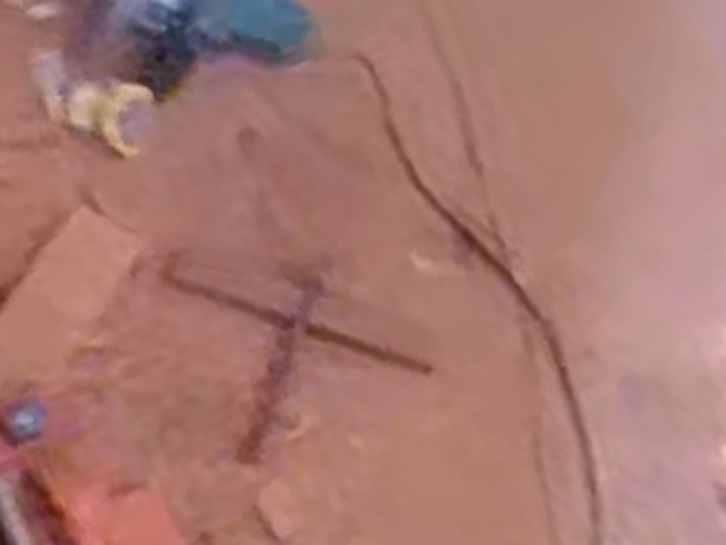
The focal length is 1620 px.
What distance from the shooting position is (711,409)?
163.7cm

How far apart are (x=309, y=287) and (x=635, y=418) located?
1.141ft

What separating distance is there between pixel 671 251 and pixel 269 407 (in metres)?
0.454

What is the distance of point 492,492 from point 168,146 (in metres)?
0.493

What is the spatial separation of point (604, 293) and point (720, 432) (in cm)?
18.1

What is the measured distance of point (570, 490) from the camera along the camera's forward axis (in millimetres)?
1599

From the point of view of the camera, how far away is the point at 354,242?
1716mm

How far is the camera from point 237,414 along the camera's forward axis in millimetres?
1568

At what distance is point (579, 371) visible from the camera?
5.463 ft

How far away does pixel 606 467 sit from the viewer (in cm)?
160.8

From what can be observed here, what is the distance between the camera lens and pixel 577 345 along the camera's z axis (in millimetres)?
1680

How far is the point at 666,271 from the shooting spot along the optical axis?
1.706 m

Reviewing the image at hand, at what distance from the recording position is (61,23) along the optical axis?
1714mm

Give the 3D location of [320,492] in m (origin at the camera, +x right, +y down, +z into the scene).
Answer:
(-0.041, 0.208, 1.556)

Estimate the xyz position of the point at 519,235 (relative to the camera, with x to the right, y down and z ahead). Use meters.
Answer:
(0.162, -0.039, 1.717)

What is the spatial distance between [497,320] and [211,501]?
1.205 feet

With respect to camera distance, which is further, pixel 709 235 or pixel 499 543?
pixel 709 235

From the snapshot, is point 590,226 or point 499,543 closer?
point 499,543

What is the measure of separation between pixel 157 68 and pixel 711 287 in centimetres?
61.8

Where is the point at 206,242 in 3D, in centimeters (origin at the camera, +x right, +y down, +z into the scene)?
(-16.3, -3.1, 168.6)
